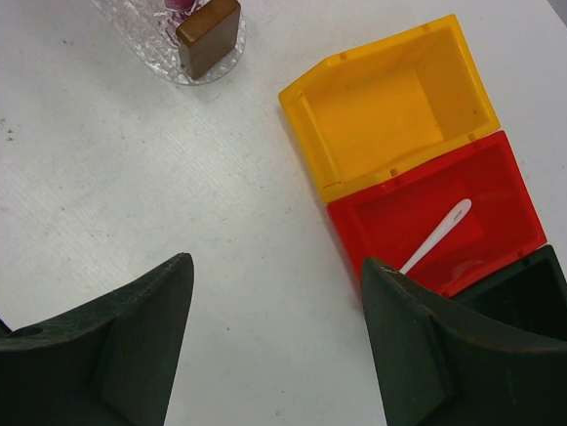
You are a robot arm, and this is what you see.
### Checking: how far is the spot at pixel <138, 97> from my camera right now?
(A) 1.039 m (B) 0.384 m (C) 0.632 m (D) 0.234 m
B

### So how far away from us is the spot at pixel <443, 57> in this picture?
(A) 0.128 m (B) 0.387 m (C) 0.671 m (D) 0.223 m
B

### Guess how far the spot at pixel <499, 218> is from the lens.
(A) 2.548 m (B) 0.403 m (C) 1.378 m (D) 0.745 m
B

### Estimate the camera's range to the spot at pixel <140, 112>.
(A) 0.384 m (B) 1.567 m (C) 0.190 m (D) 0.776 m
A

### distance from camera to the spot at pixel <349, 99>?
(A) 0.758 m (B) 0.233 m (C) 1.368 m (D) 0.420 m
D

